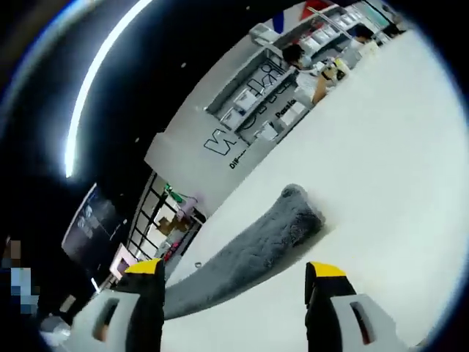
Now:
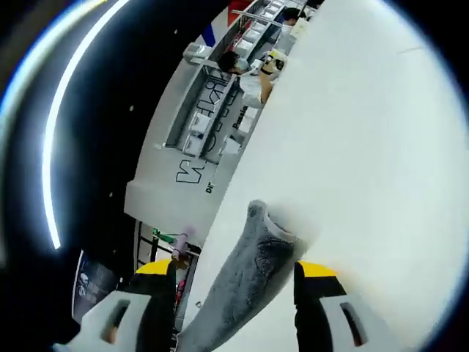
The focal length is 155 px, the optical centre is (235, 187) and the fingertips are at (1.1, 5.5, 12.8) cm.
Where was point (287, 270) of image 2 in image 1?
[308, 245]
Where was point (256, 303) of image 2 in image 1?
[272, 267]
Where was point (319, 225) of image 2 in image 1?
[343, 215]
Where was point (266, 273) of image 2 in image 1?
[294, 240]
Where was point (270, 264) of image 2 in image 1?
[300, 233]
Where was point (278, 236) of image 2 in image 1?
[314, 213]
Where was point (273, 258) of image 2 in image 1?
[305, 229]
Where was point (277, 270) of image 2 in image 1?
[301, 242]
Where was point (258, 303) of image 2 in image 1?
[274, 267]
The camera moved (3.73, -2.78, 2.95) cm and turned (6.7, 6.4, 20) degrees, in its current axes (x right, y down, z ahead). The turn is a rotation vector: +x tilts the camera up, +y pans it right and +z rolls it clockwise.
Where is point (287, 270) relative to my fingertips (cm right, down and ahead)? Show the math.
Match in image 1: (308, 245)
Lens distortion: too large to triangulate
Depth by eye ≈ 14.7 cm
Right of the camera ≈ 5.7 cm
Down from the camera ≈ 9.1 cm
From the fingertips = (right, down, depth) − fingertips = (5.7, 9.1, 14.7) − (1.1, 5.5, 12.8) = (4.6, 3.6, 1.9) cm
Would closing now pinch that exact spot? no
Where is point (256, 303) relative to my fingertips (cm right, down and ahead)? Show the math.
Match in image 1: (272, 267)
Lens distortion: too large to triangulate
Depth by eye ≈ 15.0 cm
Right of the camera ≈ 2.5 cm
Down from the camera ≈ 14.2 cm
From the fingertips = (right, down, depth) − fingertips = (2.5, 14.2, 15.0) − (1.1, 5.5, 12.8) = (1.4, 8.7, 2.2) cm
Would closing now pinch that exact spot? no
